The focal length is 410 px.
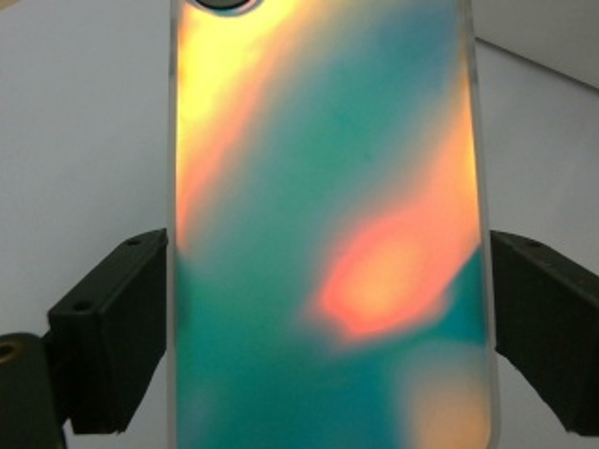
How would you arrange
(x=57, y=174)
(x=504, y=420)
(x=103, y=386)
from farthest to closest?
(x=57, y=174)
(x=504, y=420)
(x=103, y=386)

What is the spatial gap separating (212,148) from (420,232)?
0.04m

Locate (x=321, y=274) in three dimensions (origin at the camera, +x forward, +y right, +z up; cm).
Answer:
(7.9, 0.4, -1.0)

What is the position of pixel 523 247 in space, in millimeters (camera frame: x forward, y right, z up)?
(78, 43, -5)

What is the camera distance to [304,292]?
0.259ft

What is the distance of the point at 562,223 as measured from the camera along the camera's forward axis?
0.21m

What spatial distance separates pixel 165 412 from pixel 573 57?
298mm

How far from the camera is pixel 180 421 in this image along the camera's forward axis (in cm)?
7.6

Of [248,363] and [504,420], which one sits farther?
[504,420]

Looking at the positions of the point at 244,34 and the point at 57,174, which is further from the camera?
the point at 57,174

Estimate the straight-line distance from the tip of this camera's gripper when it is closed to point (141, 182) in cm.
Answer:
13.8

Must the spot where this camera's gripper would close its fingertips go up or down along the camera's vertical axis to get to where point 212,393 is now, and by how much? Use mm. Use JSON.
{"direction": "down", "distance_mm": 24}

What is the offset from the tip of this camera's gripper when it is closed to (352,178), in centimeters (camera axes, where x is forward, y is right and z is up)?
(-3.2, 0.3, 1.7)

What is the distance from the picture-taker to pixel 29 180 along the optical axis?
8.27 inches

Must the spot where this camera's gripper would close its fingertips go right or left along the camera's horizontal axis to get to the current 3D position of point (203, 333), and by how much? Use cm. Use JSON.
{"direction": "left", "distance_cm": 2.7}

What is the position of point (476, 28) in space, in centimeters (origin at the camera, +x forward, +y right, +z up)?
(27.6, 12.0, 13.3)

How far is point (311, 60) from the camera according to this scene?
0.08 metres

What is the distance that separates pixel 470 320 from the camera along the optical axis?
0.265 ft

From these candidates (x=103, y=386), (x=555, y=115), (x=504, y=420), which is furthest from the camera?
(x=555, y=115)

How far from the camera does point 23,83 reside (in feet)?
0.82

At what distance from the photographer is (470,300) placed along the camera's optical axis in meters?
0.08

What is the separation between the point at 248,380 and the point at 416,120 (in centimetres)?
6.2

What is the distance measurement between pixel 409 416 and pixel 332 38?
0.256 ft

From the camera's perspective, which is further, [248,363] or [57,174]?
[57,174]

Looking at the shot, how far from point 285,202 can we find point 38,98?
23.6cm

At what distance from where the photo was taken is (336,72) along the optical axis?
8.4 cm
